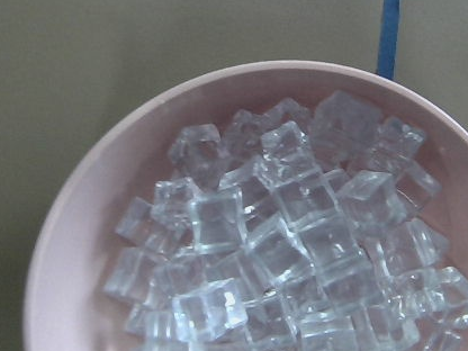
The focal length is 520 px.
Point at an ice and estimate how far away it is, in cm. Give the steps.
Pixel: (215, 212)
Opposite edges: (191, 224), (242, 217)
Span in pixels = sqrt((242 - 191)^2 + (224 - 217)^2) = 51 px
Actual span ≈ 2.3 cm
Distance from the camera = focal length * actual span / span in pixels = 520 * 2.3 / 51 = 23.5 cm
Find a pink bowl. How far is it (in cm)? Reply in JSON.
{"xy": [75, 341], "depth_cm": 22.7}
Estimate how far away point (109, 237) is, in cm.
25.2
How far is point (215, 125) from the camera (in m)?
0.258
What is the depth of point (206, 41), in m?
0.298
